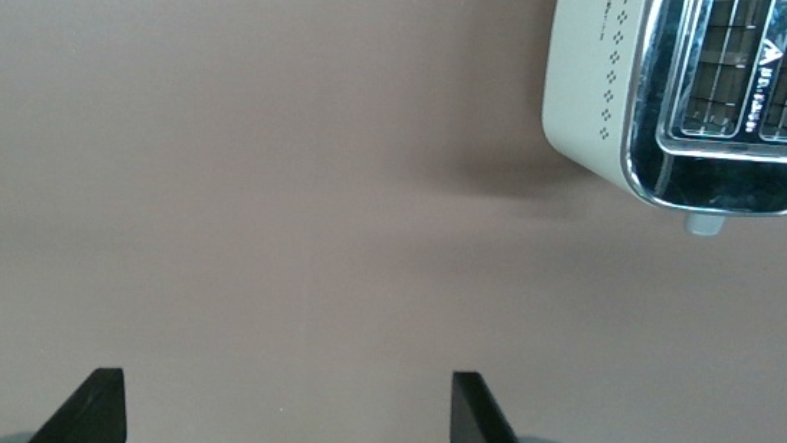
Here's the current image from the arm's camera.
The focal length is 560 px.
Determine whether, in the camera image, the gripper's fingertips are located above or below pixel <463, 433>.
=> above
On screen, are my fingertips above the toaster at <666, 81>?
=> no
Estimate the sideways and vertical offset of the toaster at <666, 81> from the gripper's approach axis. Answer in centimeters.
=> 22.5 to the right, 10.0 up
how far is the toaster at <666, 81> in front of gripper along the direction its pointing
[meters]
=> 0.196
